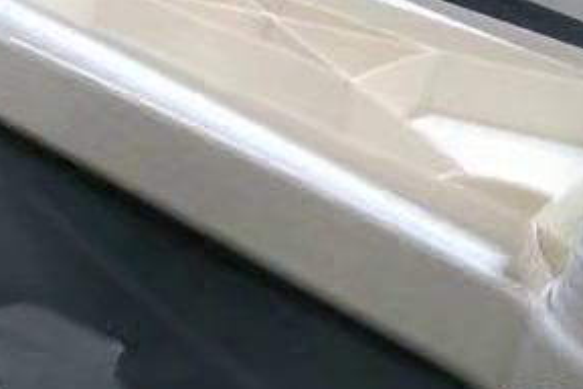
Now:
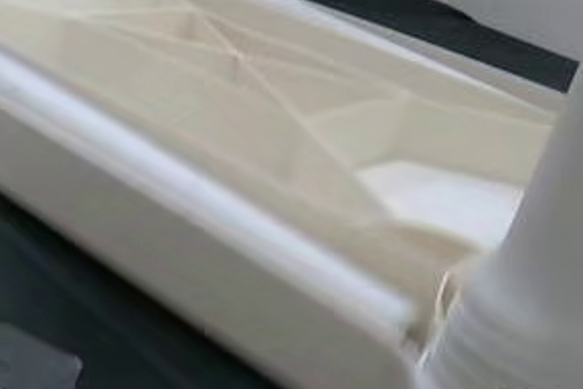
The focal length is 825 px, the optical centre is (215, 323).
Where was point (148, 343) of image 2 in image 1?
[190, 326]
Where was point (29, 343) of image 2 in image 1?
[68, 326]
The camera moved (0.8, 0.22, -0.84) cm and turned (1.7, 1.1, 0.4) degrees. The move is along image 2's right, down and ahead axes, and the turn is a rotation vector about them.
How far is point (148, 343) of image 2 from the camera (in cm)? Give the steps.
In image 1: (190, 326)
Lens distortion: small
With the camera's turn undone = (190, 326) rotated by (-1.7, -1.1, -0.4) degrees = (174, 351)
Disparity in x = 174 - 148 = 26 px
Pixels from centre = 174 - 215 = -41 px
Depth = (focal length * move right - pixels from centre * move ahead) / disparity = (825 * 0.8 - (-41) * (-0.84)) / 26 = (660 - 34.44) / 26 = 625.56 / 26 = 24.1 cm
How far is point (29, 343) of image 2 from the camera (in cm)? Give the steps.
In image 1: (68, 326)
Lens distortion: small
With the camera's turn undone = (68, 326) rotated by (-1.7, -1.1, -0.4) degrees = (52, 352)
Disparity in x = 52 - 29 = 23 px
Pixels from centre = 52 - 215 = -163 px
Depth = (focal length * move right - pixels from centre * move ahead) / disparity = (825 * 0.8 - (-163) * (-0.84)) / 23 = (660 - 136.92) / 23 = 523.08 / 23 = 22.7 cm
